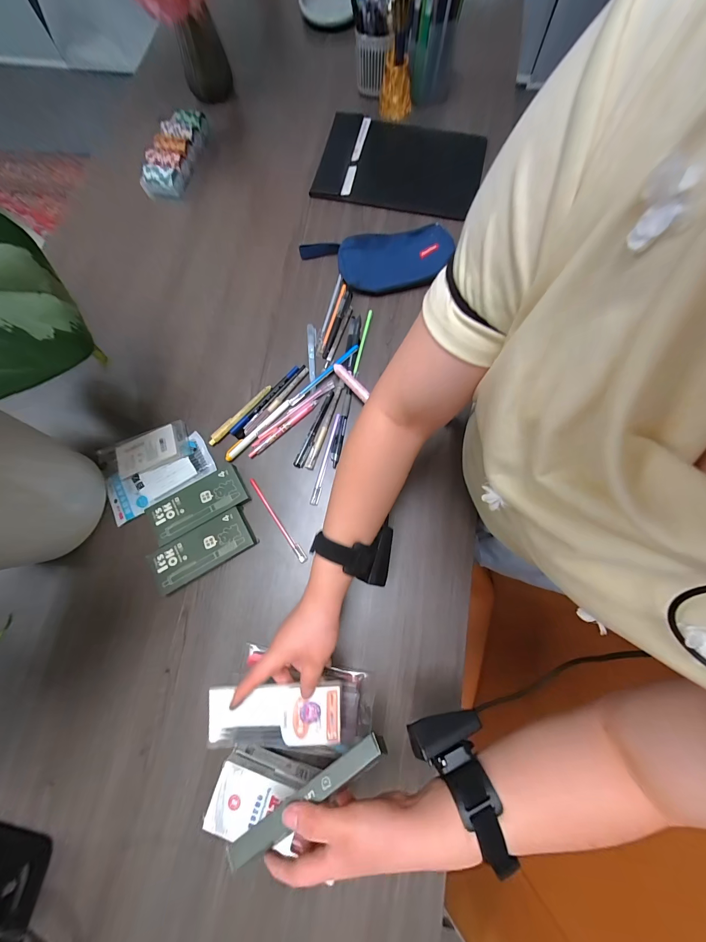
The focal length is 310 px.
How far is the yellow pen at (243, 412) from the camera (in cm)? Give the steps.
Opposite edges: (209, 444), (271, 386)
Real size parallel to the image plane: about 14.1 cm
Size in pixels = sqrt((271 - 209)^2 + (444 - 386)^2) = 85 px
Depth = focal length * real size / size in pixels = 310 * 14.1 / 85 = 51.4 cm
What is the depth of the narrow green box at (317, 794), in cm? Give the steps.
Opposite edges: (229, 864), (382, 740)
Real size parallel to the image plane: about 17.6 cm
Size in pixels = sqrt((382 - 229)^2 + (864 - 740)^2) = 197 px
Depth = focal length * real size / size in pixels = 310 * 17.6 / 197 = 27.7 cm
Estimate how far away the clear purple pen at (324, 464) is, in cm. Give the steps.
Opposite edges: (337, 413), (313, 505)
Real size parallel to the image plane: about 15.5 cm
Size in pixels = sqrt((337 - 313)^2 + (505 - 413)^2) = 95 px
Depth = focal length * real size / size in pixels = 310 * 15.5 / 95 = 50.6 cm
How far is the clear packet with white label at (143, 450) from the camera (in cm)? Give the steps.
Opposite edges: (101, 468), (187, 435)
Real size parallel to the image plane: about 14.9 cm
Size in pixels = sqrt((187 - 101)^2 + (468 - 435)^2) = 92 px
Depth = focal length * real size / size in pixels = 310 * 14.9 / 92 = 50.2 cm
